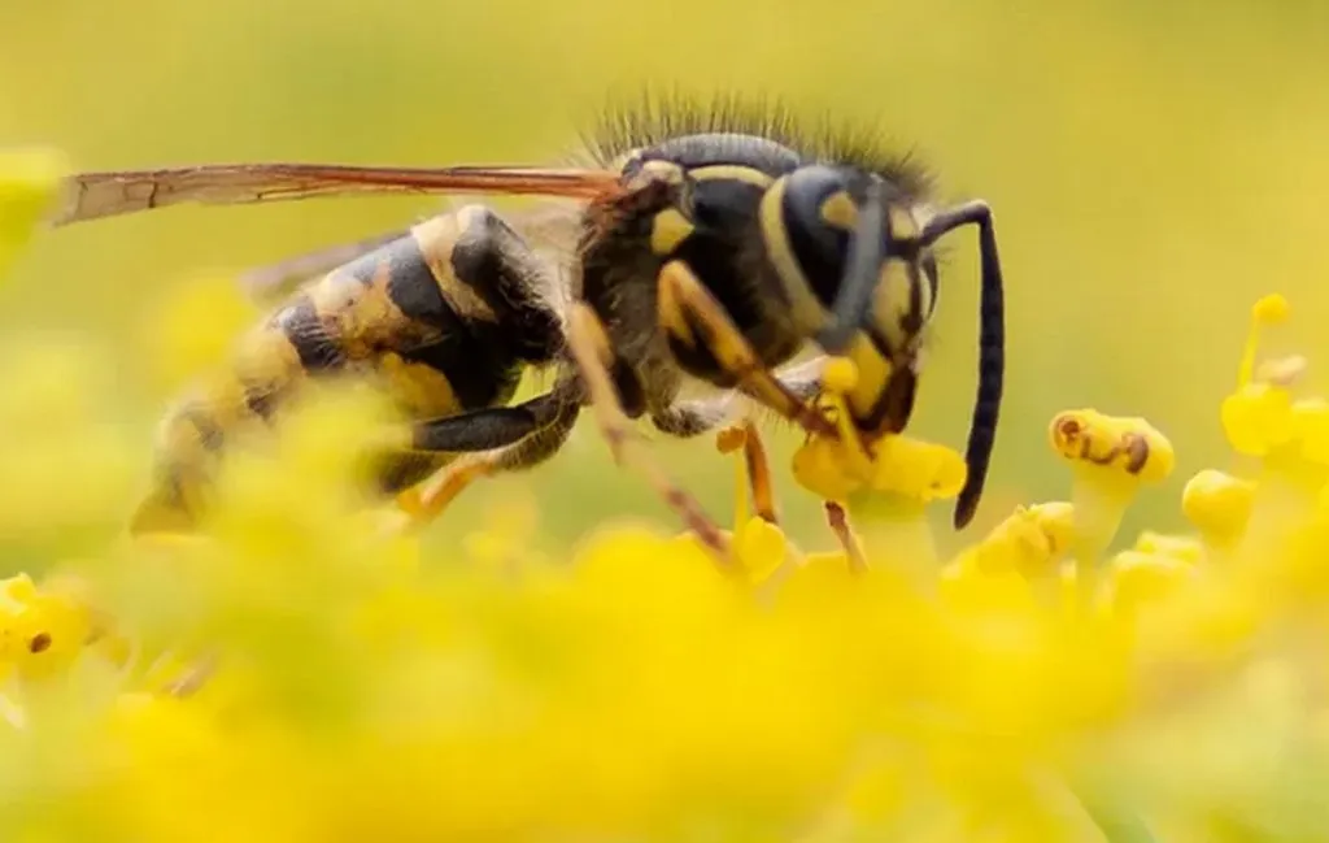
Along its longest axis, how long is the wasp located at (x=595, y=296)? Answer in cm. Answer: 1.3 centimetres
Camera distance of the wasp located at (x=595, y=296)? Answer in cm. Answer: 5.0 centimetres
